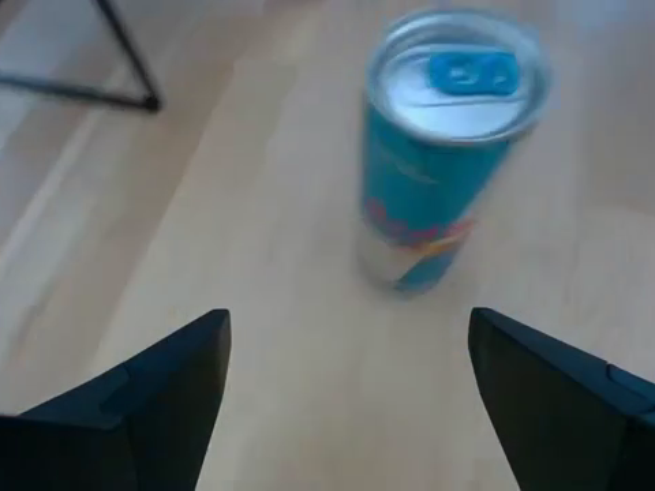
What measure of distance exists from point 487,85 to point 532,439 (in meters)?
0.096

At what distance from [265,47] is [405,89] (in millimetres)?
231

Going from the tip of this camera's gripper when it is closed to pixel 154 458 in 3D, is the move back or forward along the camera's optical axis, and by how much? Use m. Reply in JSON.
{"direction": "back", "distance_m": 0.043}

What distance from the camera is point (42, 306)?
0.818ft

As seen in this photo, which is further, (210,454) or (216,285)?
(216,285)

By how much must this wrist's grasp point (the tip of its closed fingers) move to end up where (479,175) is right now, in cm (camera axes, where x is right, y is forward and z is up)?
(4.3, 3.1, 4.2)

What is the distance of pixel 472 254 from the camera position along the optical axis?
250 millimetres

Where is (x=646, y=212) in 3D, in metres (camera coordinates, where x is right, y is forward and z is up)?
(0.178, 0.255, 0.019)

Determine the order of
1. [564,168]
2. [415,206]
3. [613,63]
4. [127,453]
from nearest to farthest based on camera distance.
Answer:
[127,453] → [415,206] → [564,168] → [613,63]

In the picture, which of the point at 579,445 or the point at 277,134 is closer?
the point at 579,445

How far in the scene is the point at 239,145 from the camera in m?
0.291

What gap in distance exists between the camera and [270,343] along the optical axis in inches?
9.23

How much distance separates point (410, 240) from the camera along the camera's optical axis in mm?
179

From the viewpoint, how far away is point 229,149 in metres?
0.289

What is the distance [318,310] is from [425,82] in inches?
5.54

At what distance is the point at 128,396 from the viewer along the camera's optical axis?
63 millimetres

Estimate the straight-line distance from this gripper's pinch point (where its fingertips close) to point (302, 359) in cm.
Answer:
12.8

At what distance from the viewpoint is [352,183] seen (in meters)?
0.274

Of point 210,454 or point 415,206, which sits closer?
point 415,206

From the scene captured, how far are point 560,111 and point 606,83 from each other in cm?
3.9

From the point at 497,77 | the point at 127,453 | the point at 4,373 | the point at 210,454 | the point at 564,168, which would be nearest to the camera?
the point at 127,453

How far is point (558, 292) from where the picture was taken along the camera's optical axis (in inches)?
9.39

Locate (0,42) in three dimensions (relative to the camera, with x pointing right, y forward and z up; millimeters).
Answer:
(-271, 349, 168)

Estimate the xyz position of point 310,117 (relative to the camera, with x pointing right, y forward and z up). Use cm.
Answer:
(-1.2, 29.7, 8.5)

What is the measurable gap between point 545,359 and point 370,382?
6.09 inches

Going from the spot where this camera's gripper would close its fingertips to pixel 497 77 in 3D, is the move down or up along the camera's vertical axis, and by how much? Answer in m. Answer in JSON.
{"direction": "up", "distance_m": 0.069}

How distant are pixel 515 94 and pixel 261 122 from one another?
0.199 metres
